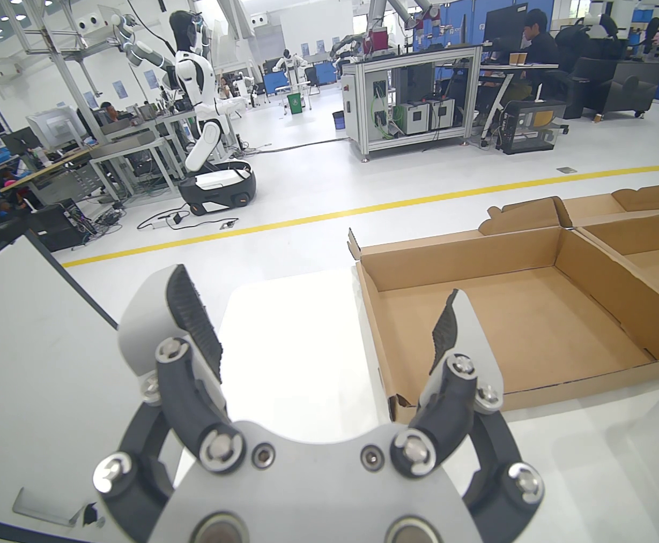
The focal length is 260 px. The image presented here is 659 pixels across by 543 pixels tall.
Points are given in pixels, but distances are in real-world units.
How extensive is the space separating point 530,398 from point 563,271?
0.252 metres

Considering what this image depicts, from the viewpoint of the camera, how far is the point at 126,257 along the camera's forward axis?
2.068 meters

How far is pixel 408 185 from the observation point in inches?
90.26

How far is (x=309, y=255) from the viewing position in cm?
172.8

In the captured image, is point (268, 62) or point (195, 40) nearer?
point (195, 40)

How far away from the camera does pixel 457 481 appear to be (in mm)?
220

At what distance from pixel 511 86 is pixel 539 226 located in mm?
3083

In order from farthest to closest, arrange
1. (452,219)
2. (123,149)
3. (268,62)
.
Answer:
(268,62) > (123,149) > (452,219)

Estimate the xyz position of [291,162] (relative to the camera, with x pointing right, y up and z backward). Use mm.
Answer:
(-480, 1397, -3283)

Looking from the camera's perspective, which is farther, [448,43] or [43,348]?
[448,43]

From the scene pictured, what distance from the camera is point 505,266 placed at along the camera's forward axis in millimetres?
410

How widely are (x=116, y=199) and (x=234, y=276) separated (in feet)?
8.590

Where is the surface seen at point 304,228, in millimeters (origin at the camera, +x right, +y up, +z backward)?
(-191, 330, -1998)

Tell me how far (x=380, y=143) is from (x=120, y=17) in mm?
3096

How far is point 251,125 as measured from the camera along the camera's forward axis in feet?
17.768

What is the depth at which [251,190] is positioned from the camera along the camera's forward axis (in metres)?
2.515

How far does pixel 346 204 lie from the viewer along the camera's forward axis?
2.193m

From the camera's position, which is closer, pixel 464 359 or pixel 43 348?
pixel 464 359

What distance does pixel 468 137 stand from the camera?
2913mm

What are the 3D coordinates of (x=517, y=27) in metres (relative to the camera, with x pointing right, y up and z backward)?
(1.647, 2.144, -2.116)

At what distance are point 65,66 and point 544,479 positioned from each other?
4.742 m

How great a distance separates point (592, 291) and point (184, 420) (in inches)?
19.26

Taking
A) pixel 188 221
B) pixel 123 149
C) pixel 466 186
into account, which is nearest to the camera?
pixel 466 186
